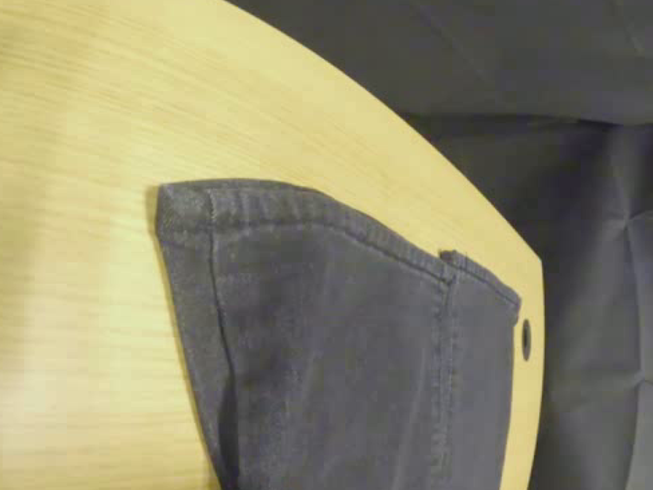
Question: Measure the spot at (x=113, y=378) to the spot at (x=6, y=359), straight line. Give it in cm.
Answer: about 3.1cm

Question: By what amount is the spot at (x=269, y=118) deeper than the spot at (x=24, y=463)? Give it in cm.
Answer: about 10.4cm

Question: So how far is the spot at (x=170, y=240) from the spot at (x=24, y=463)? Give it in cm.
Answer: about 8.4cm

Question: Taking depth into account, what's the distance between the spot at (x=269, y=118) and the spot at (x=64, y=26)? Give it in cm.
Answer: about 9.5cm

Question: Is the distance from the camera to the spot at (x=499, y=177) smaller than the distance from the camera to the spot at (x=170, y=240)? Yes or no?
Answer: no

